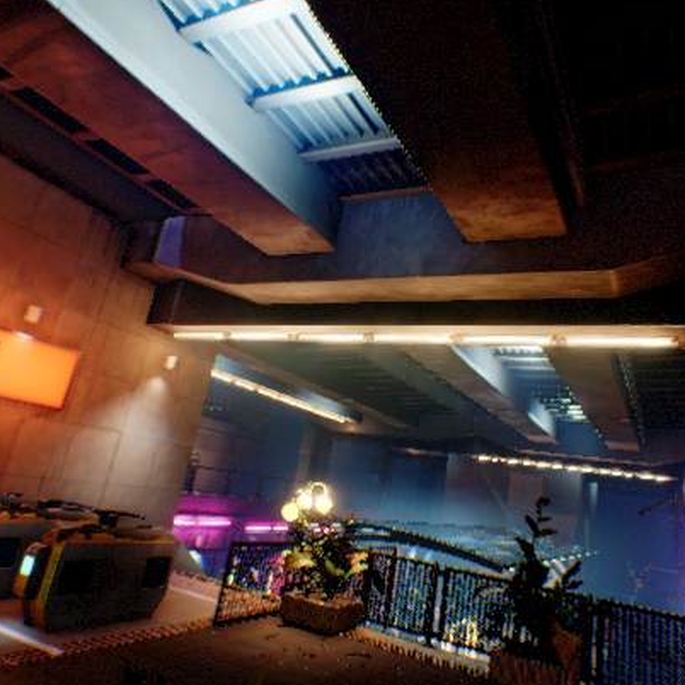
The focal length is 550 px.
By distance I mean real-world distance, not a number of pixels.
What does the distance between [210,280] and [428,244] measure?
6.50m

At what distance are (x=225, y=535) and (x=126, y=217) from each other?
1658 centimetres

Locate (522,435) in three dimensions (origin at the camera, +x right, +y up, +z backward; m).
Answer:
(13.80, -6.94, -40.60)

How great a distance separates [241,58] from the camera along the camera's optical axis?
382 inches

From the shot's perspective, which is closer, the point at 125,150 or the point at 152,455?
the point at 125,150

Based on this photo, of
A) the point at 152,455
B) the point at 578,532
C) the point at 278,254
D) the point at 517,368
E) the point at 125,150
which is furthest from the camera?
the point at 578,532

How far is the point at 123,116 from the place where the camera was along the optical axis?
31.2ft

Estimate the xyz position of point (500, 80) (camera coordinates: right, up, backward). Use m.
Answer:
(2.12, 3.49, -6.91)

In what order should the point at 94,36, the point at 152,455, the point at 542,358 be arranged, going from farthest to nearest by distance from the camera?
the point at 542,358, the point at 152,455, the point at 94,36

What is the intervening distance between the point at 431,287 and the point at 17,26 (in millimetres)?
8466

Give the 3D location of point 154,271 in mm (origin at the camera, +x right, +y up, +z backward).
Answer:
(-5738, 2258, -17470)

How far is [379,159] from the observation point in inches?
465

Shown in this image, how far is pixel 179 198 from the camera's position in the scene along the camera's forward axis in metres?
16.0

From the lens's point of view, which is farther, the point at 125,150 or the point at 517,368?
the point at 517,368

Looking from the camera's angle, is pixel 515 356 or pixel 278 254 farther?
pixel 515 356

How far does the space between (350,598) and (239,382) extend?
1105 inches

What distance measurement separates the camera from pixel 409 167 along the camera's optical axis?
1205 cm

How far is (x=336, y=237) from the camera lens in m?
13.2

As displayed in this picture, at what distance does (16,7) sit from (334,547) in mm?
9414

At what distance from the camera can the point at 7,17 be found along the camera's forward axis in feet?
25.4

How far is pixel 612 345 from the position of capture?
11.9 m

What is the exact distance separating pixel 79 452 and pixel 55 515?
24.1 feet

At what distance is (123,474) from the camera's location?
17.6 metres
